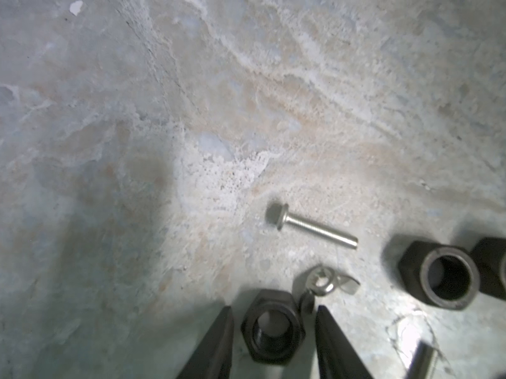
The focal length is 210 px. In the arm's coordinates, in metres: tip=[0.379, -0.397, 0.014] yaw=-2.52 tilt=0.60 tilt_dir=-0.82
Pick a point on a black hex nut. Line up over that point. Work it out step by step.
Black hex nut: at (272, 327)
Spot straight below the gripper: (272, 311)
Error right in the picture: about 0.000 m
Error up in the picture: about -0.006 m
Picture right, in the arm's axes = (cos(yaw), sin(yaw)) = (cos(-2.52), sin(-2.52)) = (-0.813, -0.582)
Picture up, in the arm's axes = (-sin(yaw), cos(yaw)) = (0.582, -0.813)
Move = error right * picture right + error up * picture up = 0.000 * (-0.813, -0.582) + (-0.006) * (0.582, -0.813) = (-0.003, 0.005) m
Goal = tip + move = (0.379, -0.397) + (-0.003, 0.005) = (0.376, -0.392) m
Length of the move = sqrt((-0.003)^2 + 0.005^2) = 0.006 m
Lined up before moving (within 0.02 m)? 0.006 < 0.02, so yes
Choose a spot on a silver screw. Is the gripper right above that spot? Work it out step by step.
Silver screw: at (313, 226)
Spot straight below the gripper: (272, 311)
Error right in the picture: about 0.019 m
Error up in the picture: about 0.035 m
Picture right, in the arm's axes = (cos(yaw), sin(yaw)) = (cos(-2.52), sin(-2.52)) = (-0.813, -0.582)
Picture up, in the arm's axes = (-sin(yaw), cos(yaw)) = (0.582, -0.813)
Move = error right * picture right + error up * picture up = 0.019 * (-0.813, -0.582) + 0.035 * (0.582, -0.813) = (0.005, -0.040) m
Goal = tip + move = (0.379, -0.397) + (0.005, -0.040) = (0.384, -0.437) m
Length of the move = sqrt(0.005^2 + (-0.040)^2) = 0.040 m
Lined up (within 0.02 m)? 0.040 >= 0.02, so no
